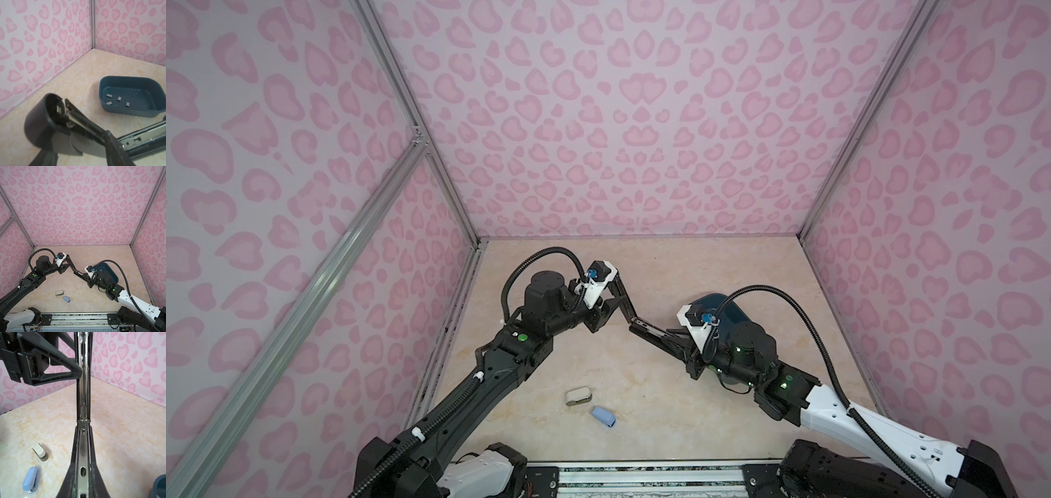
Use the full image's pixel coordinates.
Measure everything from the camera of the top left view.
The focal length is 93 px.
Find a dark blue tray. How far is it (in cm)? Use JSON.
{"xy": [131, 113], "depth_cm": 36.0}
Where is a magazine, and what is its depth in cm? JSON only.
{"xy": [160, 129], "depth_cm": 13.5}
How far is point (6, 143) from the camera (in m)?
0.36
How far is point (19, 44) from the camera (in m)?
0.43
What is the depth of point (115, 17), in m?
0.64
